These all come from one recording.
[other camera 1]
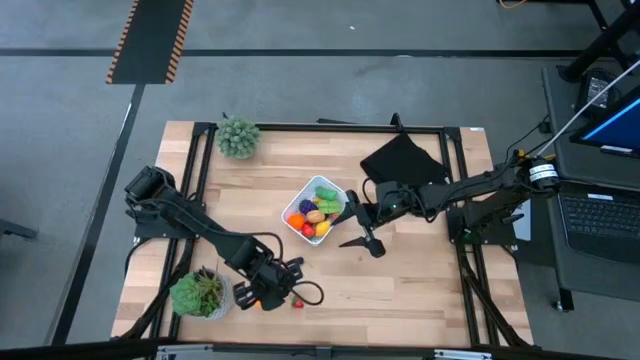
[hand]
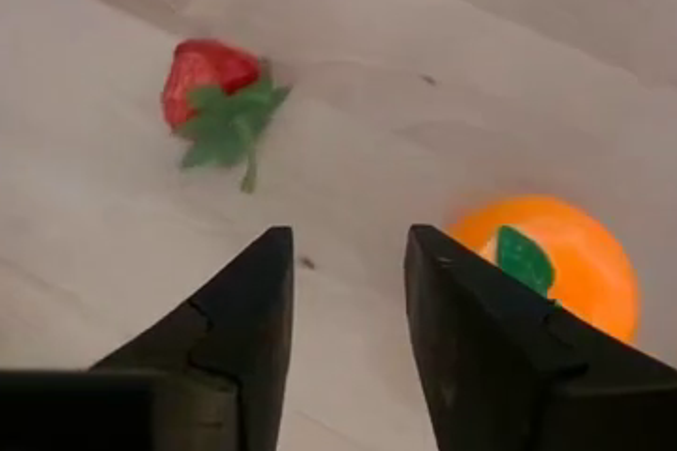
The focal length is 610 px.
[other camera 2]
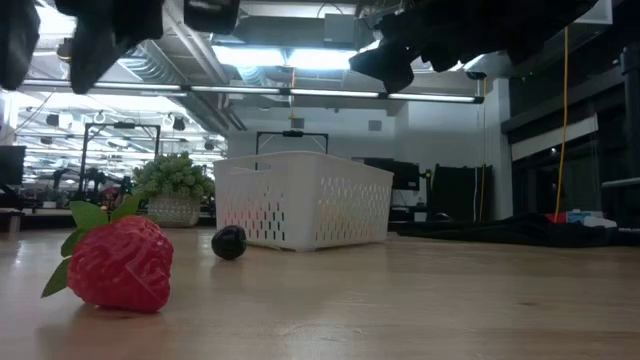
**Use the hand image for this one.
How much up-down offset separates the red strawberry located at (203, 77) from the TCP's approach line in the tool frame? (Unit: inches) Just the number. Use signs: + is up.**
0.7

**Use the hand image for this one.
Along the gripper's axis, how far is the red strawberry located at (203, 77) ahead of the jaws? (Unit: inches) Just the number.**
2.6

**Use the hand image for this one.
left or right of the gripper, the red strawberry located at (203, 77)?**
left

